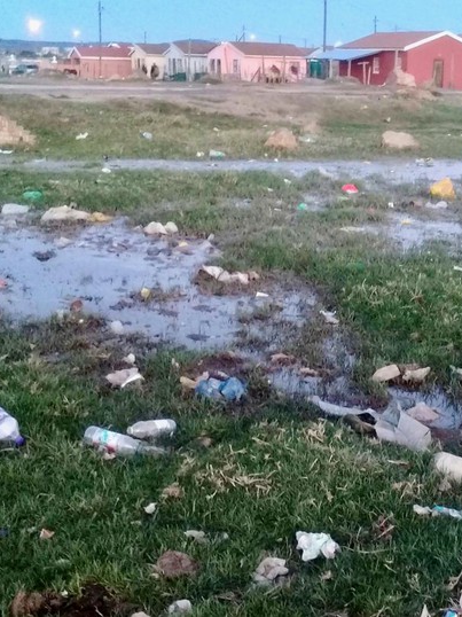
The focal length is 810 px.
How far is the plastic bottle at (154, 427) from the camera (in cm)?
417.6
